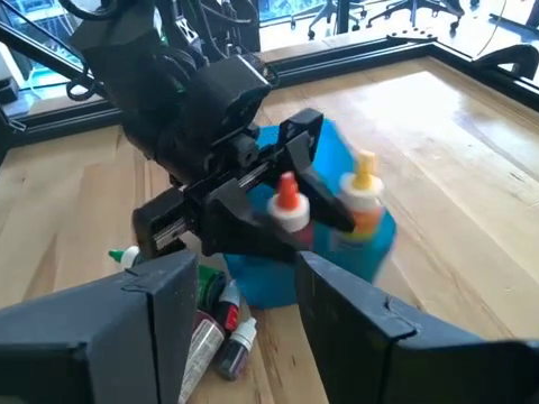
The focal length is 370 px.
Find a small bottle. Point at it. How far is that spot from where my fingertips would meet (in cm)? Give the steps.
Where the fingertips would meet: at (252, 265), depth: about 10.9 cm
Small bottle: at (234, 357), depth: about 25.3 cm
Ahead = object depth - fingertip depth = 25.3 - 10.9 = 14.4 cm
Right of the fingertips: about 0.1 cm
Down from the fingertips: about 8.9 cm
Total distance = sqrt(ahead^2 + right^2 + down^2) = sqrt(14.4^2 + 0.1^2 + 8.9^2) = 16.9 cm
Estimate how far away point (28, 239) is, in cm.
41.8
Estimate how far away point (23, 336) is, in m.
0.05
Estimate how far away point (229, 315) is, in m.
0.27
